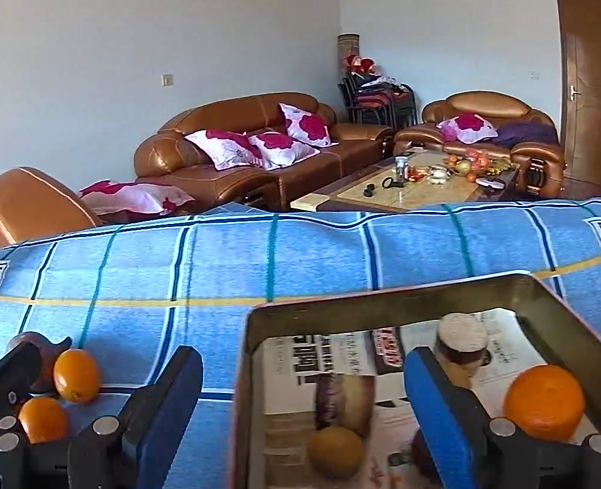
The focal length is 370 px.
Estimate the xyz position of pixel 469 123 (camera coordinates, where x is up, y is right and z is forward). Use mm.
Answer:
(1097, 1515, 2922)

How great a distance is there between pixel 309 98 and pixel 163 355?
3.423m

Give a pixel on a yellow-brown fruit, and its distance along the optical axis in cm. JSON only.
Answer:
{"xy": [335, 452], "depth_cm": 14.8}

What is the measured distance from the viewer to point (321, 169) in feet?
7.969

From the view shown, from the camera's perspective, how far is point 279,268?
0.279m

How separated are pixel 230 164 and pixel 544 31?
11.474 ft

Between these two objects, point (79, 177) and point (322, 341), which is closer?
point (322, 341)

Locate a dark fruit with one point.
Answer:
[423, 455]

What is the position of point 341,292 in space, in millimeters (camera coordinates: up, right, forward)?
(-35, 30, 264)

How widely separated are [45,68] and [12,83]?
23.9 cm

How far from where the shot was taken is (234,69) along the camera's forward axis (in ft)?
9.363

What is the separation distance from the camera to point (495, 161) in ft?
6.183

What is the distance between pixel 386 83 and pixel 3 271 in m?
3.866

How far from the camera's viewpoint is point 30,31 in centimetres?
147.4

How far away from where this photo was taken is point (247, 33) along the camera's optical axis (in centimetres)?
287.4

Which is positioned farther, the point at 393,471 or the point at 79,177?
the point at 79,177

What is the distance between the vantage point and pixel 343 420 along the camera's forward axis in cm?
16.0

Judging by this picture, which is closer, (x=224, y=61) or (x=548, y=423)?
(x=548, y=423)

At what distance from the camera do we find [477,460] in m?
0.062
